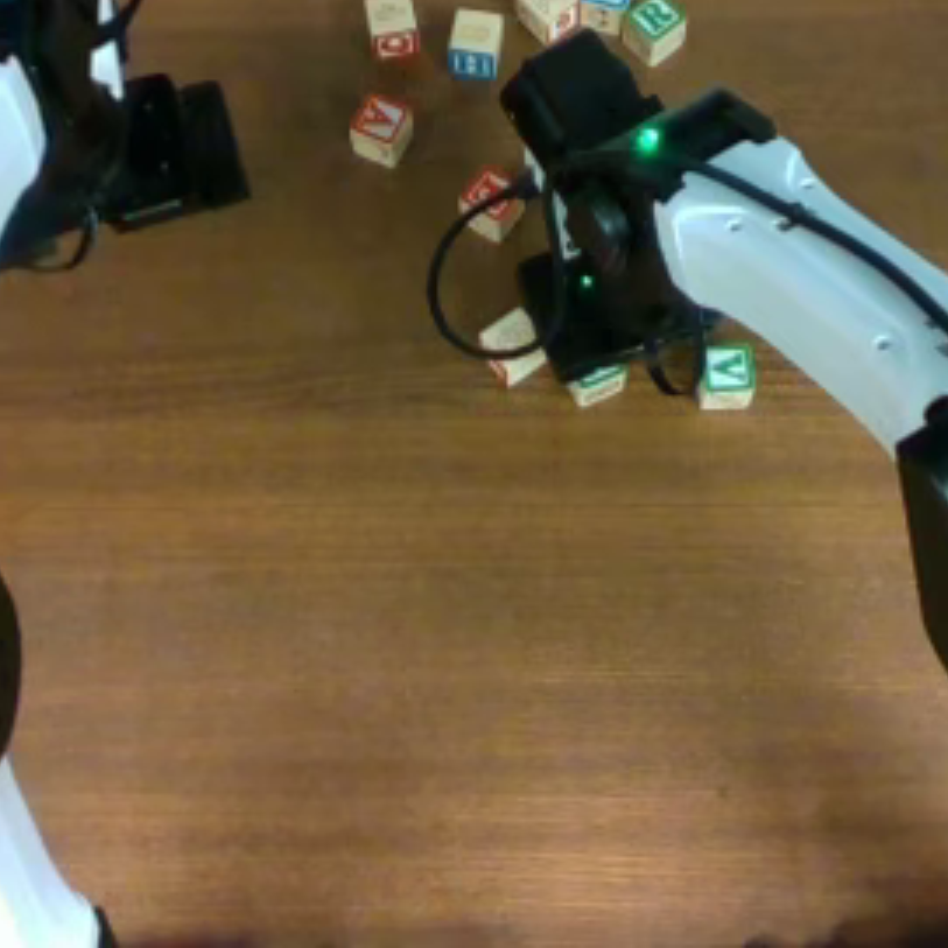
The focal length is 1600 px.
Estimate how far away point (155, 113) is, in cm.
77.8
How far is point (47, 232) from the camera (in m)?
0.767
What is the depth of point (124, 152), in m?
0.747
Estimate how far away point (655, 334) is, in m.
0.842
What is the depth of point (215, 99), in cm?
80.7
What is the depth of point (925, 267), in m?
0.577
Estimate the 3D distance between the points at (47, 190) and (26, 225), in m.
0.047
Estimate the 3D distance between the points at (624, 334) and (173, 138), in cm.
24.8
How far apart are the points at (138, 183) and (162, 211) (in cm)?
1.8
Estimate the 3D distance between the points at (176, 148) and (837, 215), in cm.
33.3
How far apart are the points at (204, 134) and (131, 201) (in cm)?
5.4
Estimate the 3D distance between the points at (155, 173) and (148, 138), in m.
0.018
